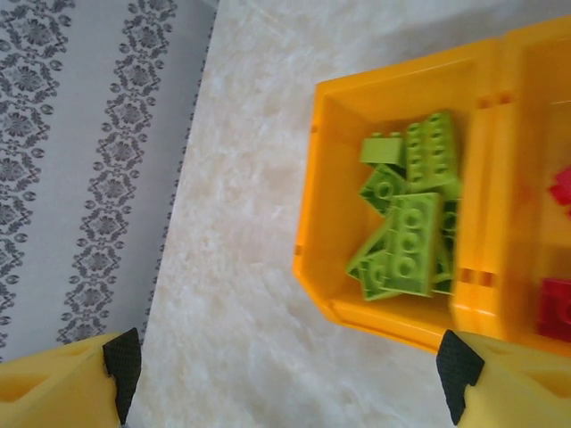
Would moving the gripper rightward in the image take it from the long lime green lego seen at (431, 143) toward the red lego seen at (554, 323)?
Yes

Counting pixel rows from the top of the image, which of the long lime green lego seen at (431, 143) or the red lego seen at (554, 323) has the lower row index?
The long lime green lego

If the photo were rotated 90 degrees clockwise, which would be further right: the red lego seen at (554, 323) or the long lime green lego seen at (431, 143)?
The long lime green lego

Which way does the red lego seen at (554, 323) travel if it's shoved inward, toward the photo's middle, left or right?
Left

